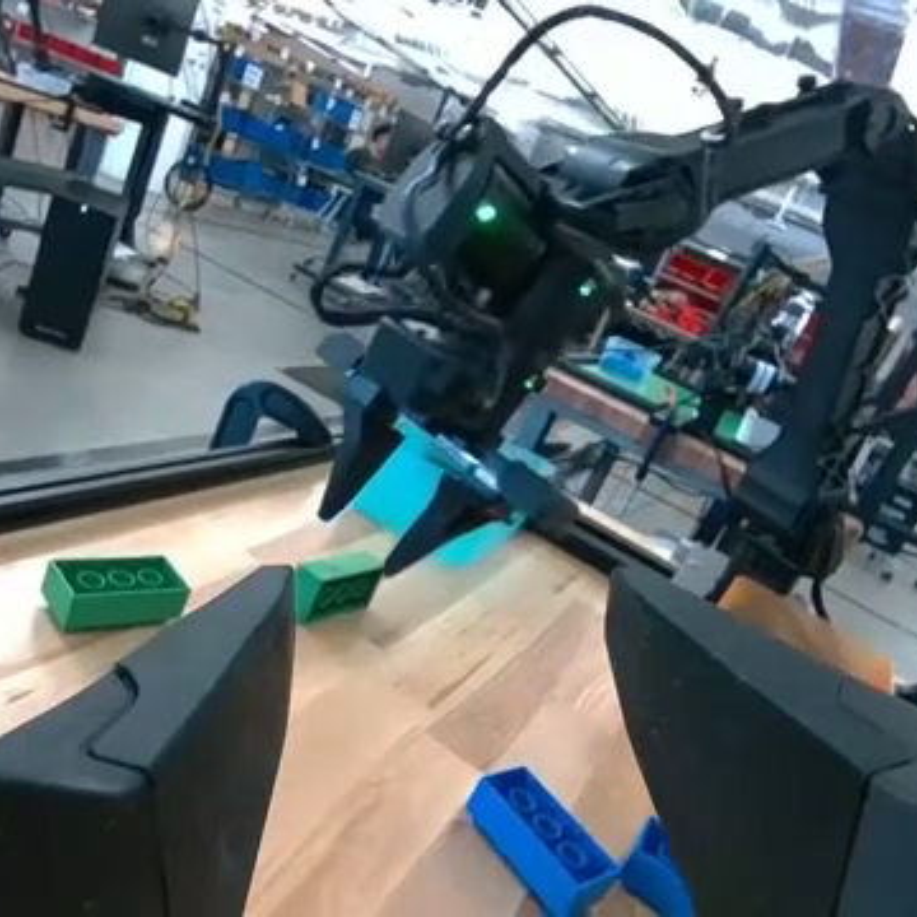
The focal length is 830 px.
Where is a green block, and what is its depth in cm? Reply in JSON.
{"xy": [105, 589], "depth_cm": 40.2}
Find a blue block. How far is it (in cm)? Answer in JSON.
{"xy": [564, 864], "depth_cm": 34.5}
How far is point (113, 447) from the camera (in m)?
2.612
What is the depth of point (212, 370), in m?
3.725
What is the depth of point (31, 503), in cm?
45.5
